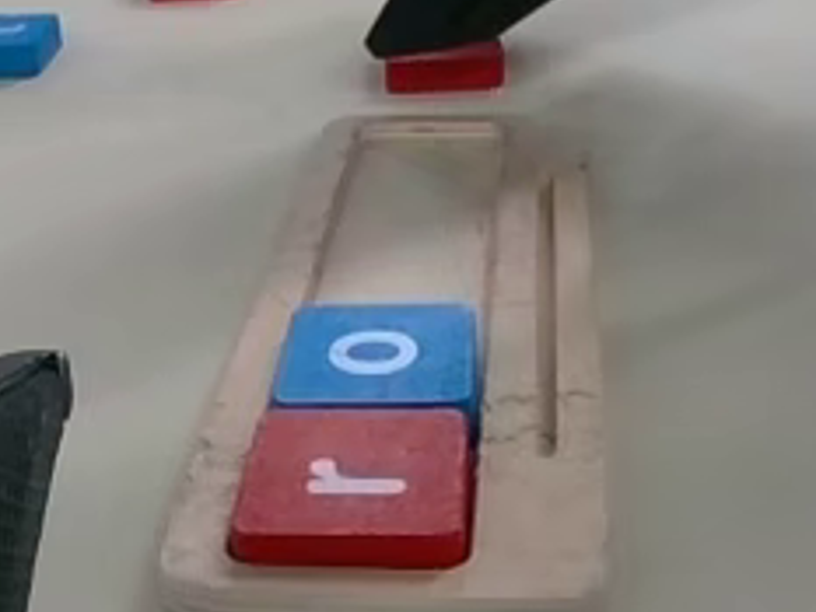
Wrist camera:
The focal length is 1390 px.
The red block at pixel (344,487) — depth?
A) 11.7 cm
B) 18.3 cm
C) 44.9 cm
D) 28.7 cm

B)

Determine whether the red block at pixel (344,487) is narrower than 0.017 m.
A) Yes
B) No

B)

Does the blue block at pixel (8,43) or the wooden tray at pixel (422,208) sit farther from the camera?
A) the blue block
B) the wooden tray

A)

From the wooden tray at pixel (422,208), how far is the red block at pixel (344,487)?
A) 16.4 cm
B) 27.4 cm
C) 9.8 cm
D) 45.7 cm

C)

